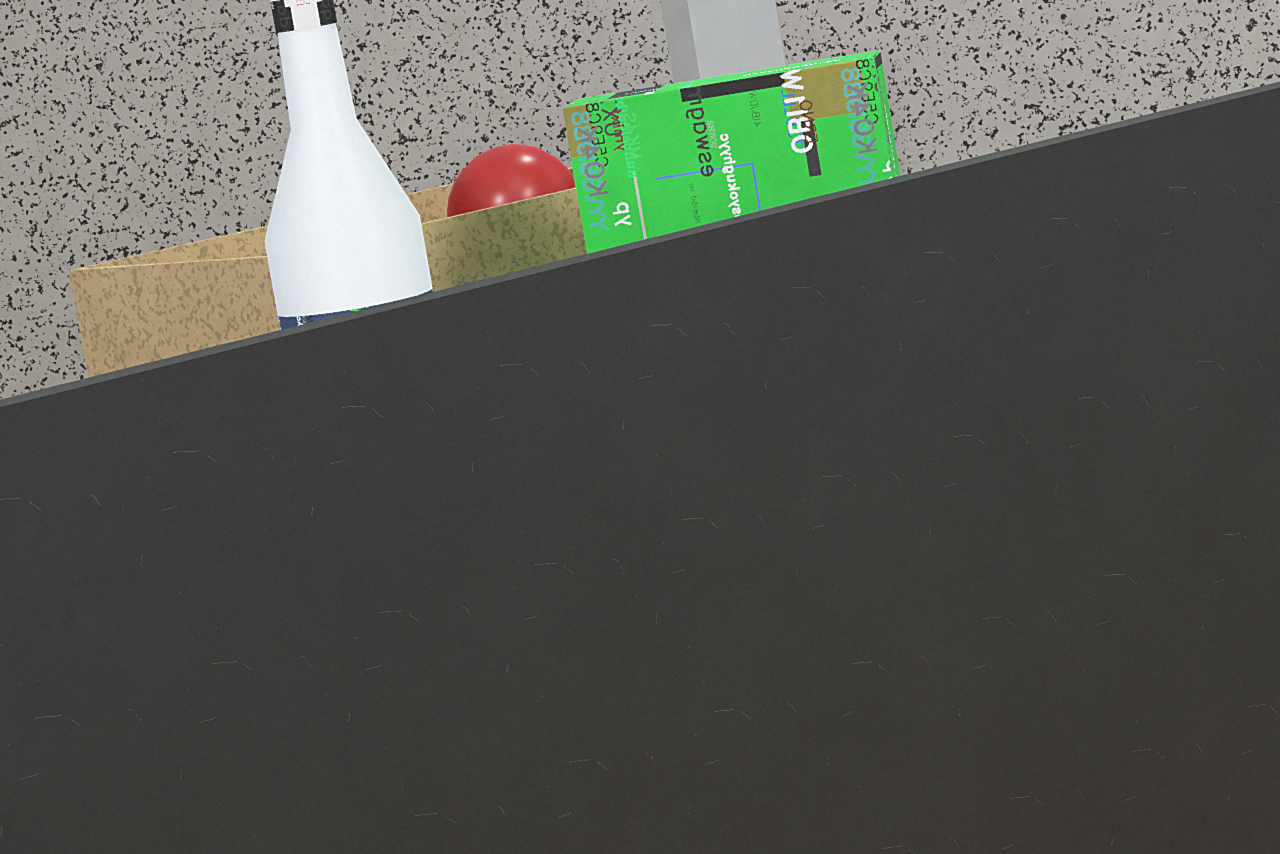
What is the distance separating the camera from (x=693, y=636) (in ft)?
5.228

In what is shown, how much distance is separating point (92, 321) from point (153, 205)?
255.3cm

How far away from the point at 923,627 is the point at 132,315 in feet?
2.661

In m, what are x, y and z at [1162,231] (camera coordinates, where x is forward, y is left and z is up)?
(1.762, -0.205, 0.077)

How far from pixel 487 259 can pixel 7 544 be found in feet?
3.147

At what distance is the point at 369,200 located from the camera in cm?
213.5

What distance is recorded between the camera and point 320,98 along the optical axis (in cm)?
214.1

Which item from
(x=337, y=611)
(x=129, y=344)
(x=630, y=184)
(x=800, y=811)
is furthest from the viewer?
(x=129, y=344)

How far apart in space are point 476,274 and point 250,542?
2.904ft

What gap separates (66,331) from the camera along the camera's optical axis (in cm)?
498.0

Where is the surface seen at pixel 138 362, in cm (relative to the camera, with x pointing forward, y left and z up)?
(238.2, 26.7, 3.4)

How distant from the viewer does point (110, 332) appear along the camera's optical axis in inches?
94.34

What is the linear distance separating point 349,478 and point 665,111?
2.497 ft

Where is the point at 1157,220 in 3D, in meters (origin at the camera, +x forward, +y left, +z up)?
(1.760, -0.203, 0.081)

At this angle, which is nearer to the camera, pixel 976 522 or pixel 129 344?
pixel 976 522

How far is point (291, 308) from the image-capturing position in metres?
2.144

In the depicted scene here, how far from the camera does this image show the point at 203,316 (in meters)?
2.328

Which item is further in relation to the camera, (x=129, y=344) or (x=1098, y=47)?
(x=1098, y=47)

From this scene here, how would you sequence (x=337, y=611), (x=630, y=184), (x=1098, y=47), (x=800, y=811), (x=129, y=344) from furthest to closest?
(x=1098, y=47), (x=129, y=344), (x=630, y=184), (x=800, y=811), (x=337, y=611)

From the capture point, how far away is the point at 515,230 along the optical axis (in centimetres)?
235.8

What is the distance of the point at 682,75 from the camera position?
165.76 inches

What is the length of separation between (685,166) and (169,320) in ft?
1.003
